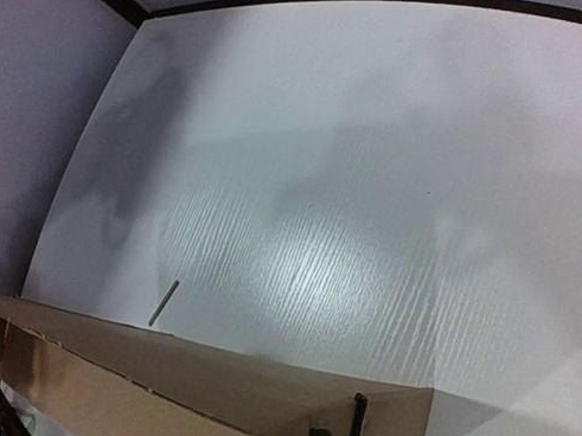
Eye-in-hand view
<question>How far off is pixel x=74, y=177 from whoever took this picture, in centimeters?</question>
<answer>From the lens, pixel x=74, y=177 is about 57.4cm away.</answer>
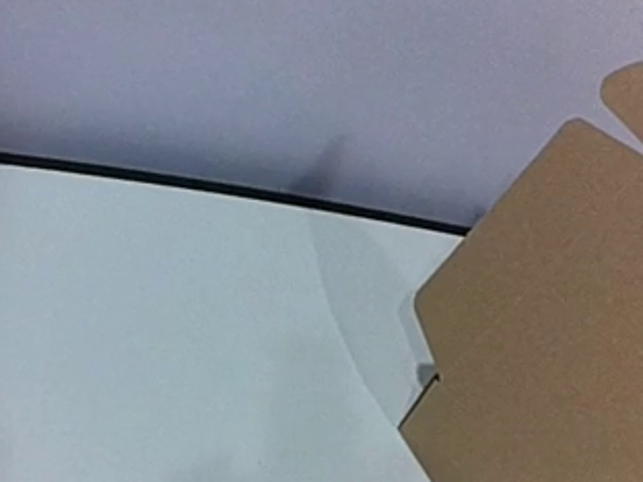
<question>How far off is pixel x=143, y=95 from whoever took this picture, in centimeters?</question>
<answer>From the lens, pixel x=143, y=95 is about 54.7cm away.</answer>
